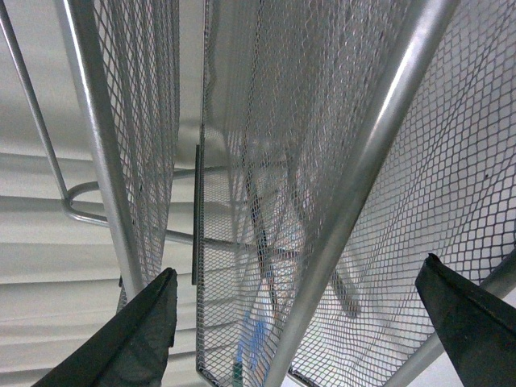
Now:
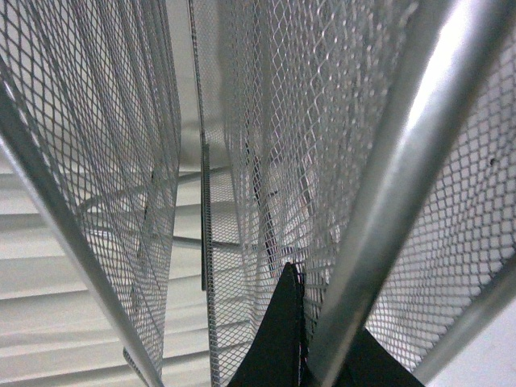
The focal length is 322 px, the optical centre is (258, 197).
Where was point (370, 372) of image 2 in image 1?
on the gripper
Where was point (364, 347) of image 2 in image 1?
on the gripper
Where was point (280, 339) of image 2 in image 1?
on the gripper
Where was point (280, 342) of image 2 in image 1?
on the gripper
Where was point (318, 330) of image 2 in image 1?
on the gripper
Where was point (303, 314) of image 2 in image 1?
on the gripper
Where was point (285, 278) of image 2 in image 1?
on the gripper
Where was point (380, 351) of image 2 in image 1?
on the gripper
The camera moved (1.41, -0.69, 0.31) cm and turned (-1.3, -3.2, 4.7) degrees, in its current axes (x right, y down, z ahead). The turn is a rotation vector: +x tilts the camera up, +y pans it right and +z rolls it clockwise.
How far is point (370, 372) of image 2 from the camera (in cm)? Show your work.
Same point in image 1: it moves with the camera, so can't triangulate
Depth ≈ 5.9 cm
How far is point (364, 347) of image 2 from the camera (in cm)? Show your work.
Same point in image 1: it moves with the camera, so can't triangulate
Depth ≈ 6.4 cm
